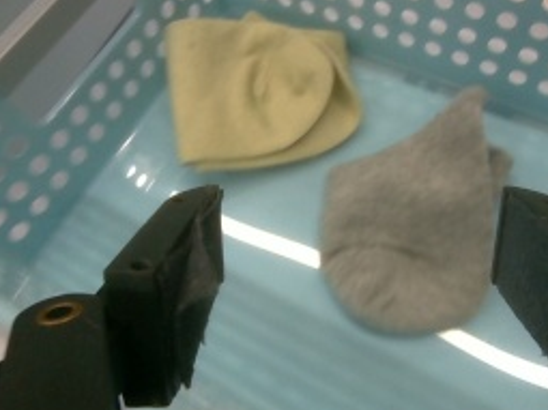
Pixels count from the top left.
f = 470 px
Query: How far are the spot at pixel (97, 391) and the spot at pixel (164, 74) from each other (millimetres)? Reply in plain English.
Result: Straight-line distance, the spot at pixel (97, 391) to the spot at pixel (164, 74): 237 mm.
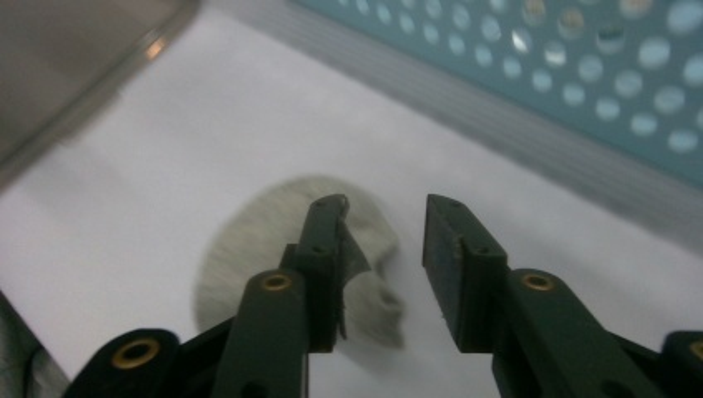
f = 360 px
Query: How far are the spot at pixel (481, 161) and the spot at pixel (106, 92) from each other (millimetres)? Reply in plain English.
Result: Straight-line distance, the spot at pixel (481, 161) to the spot at pixel (106, 92): 225 mm.
